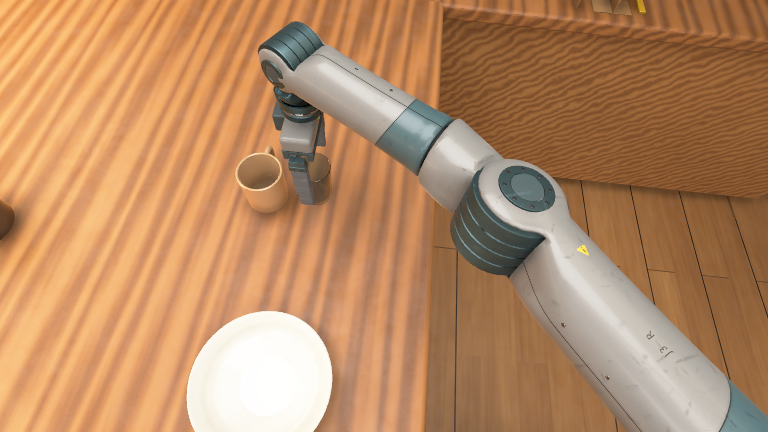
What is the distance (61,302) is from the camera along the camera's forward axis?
2.434ft

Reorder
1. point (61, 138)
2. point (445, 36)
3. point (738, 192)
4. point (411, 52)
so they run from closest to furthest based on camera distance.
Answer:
point (61, 138), point (411, 52), point (445, 36), point (738, 192)

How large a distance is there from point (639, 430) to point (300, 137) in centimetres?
50.8

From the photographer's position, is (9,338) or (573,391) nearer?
(9,338)

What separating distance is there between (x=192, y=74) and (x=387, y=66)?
477 mm

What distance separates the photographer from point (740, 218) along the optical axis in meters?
1.956

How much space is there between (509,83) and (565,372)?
1114 mm

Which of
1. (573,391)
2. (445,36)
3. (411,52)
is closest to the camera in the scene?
(411,52)

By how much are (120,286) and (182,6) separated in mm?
778

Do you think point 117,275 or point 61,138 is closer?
point 117,275

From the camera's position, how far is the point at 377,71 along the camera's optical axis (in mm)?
1038

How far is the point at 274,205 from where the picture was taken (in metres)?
0.822

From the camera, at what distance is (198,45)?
3.434ft

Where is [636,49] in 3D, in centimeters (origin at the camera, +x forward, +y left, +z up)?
(129.5, -79.2, 52.2)

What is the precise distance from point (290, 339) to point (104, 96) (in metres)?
0.733

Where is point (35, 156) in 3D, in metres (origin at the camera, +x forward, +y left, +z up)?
(0.876, 0.739, 0.126)

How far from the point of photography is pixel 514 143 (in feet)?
5.769

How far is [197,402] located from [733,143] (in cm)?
202.6

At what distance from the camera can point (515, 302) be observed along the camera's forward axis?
5.622ft

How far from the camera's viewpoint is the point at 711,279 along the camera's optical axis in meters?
1.806

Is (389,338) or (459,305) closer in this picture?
(389,338)

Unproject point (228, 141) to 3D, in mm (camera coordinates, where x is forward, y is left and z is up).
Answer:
(918, 346, 166)

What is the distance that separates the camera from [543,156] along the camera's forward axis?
71.61 inches
